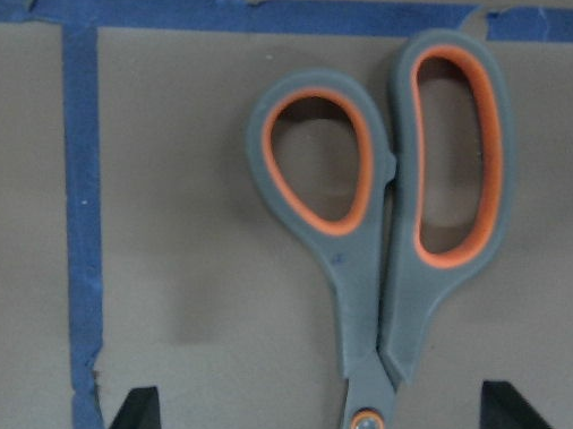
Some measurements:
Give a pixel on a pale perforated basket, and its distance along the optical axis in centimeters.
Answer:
I can't spot any pale perforated basket.
